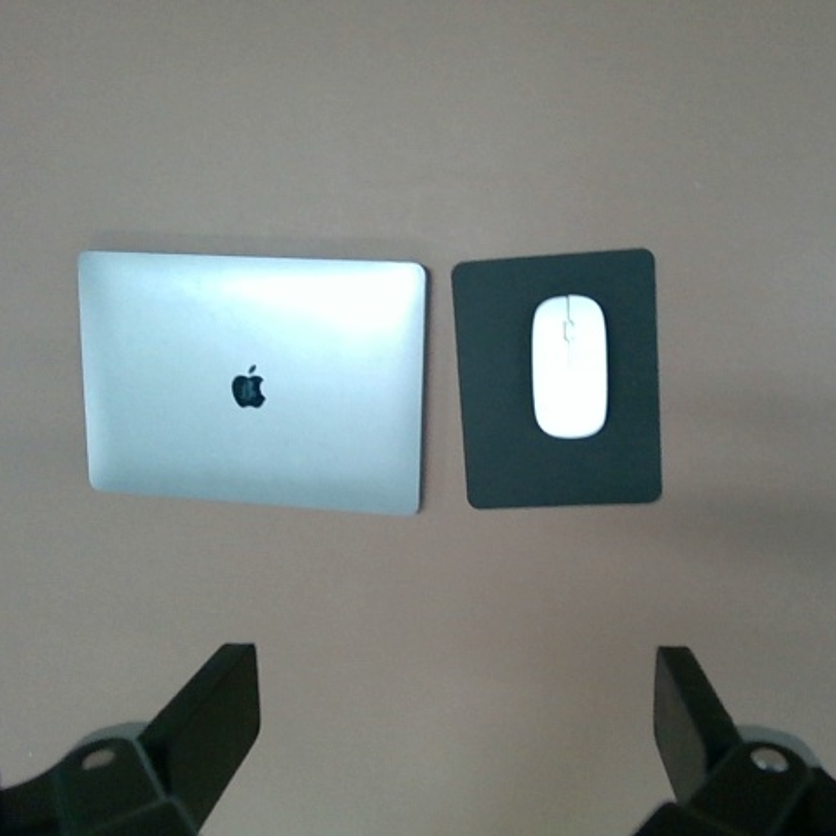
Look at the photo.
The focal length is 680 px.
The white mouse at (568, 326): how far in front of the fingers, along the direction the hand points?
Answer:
Something like 376 millimetres.
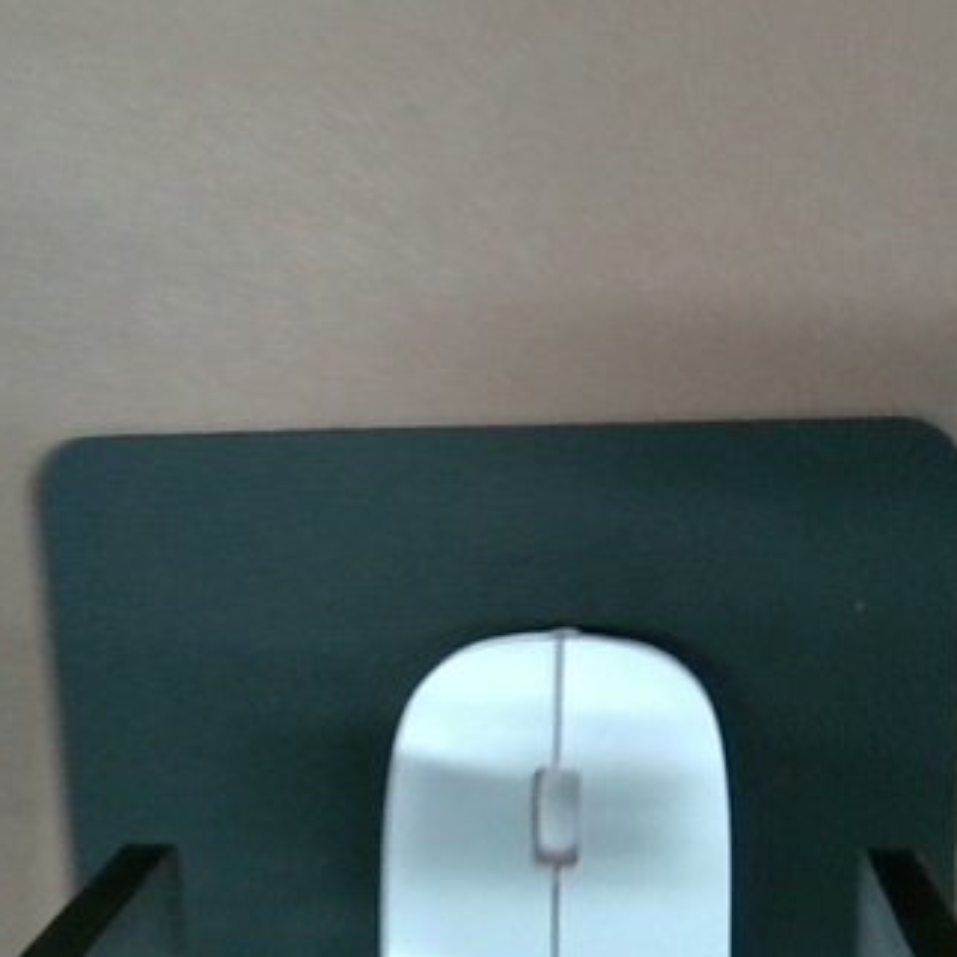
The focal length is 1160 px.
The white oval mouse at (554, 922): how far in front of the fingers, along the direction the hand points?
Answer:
Something like 23 millimetres.
